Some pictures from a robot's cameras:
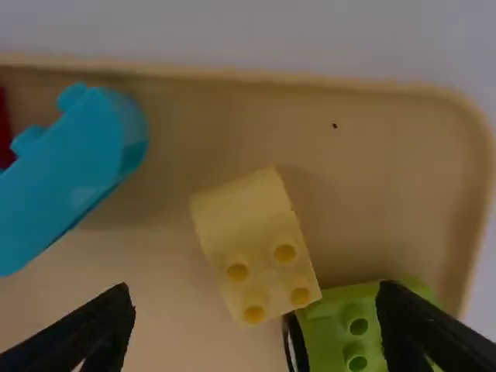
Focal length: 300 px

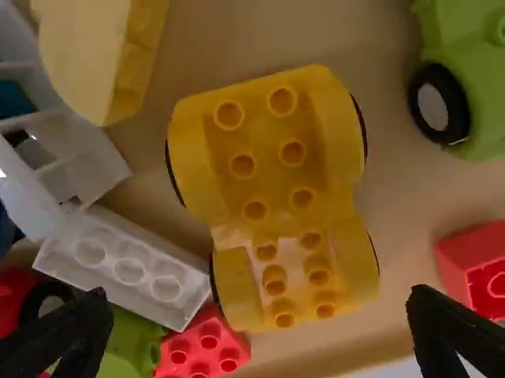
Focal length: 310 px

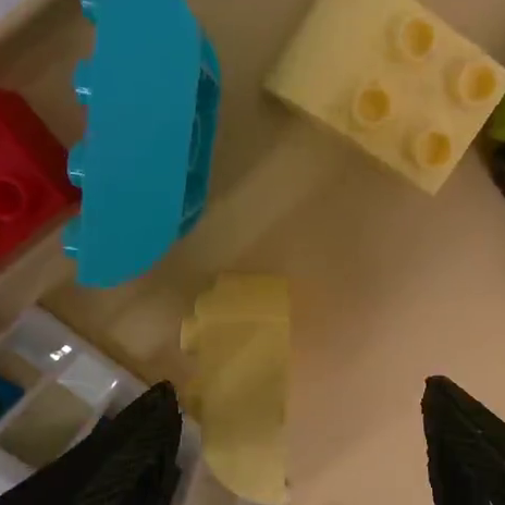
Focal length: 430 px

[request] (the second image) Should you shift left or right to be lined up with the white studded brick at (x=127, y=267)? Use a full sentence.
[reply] The lateral correction needed for the white studded brick at (x=127, y=267) is to the left.
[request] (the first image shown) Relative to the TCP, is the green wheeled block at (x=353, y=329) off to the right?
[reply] Yes
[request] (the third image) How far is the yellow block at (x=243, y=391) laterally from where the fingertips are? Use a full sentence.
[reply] The left/right displacement of the yellow block at (x=243, y=391) relative to the tool tip is 0.014 m to the left.
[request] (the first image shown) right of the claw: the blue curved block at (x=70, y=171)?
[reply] No
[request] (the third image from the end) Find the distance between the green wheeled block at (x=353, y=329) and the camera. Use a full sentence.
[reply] Relative to the camera, the green wheeled block at (x=353, y=329) sits at a depth of 0.113 m.
